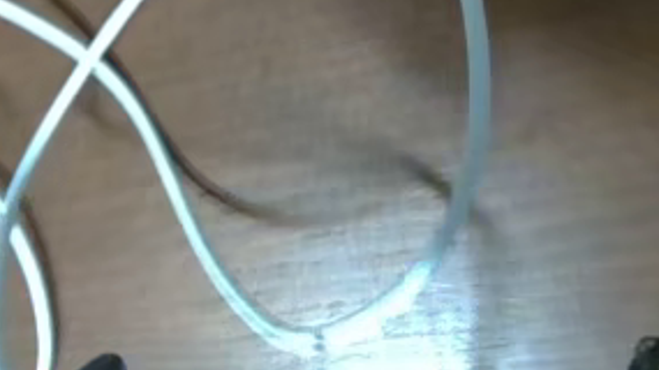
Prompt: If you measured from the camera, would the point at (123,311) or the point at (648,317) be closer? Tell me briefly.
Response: The closer one is the point at (648,317).

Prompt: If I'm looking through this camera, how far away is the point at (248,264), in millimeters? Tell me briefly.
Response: About 183mm.

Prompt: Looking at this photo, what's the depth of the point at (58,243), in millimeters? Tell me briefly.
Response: Close to 196mm.

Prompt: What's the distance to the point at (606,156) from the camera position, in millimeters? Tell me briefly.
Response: Roughly 157mm.

